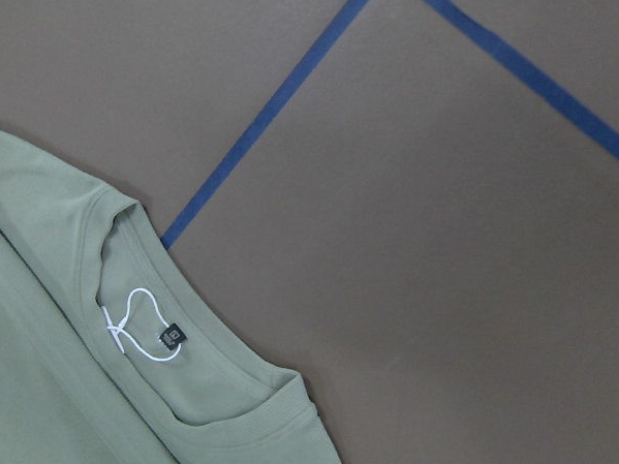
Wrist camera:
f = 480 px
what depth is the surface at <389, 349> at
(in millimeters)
Roughly 276 millimeters.
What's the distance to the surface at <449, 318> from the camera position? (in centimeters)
The camera is 26.6 centimeters from the surface at <449, 318>.
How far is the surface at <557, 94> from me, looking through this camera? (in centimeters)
It's about 24.4 centimeters away.
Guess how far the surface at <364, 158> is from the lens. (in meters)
0.279 meters or so.
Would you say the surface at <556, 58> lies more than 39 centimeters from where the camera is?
Nope.
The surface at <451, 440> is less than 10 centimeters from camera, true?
Nope.
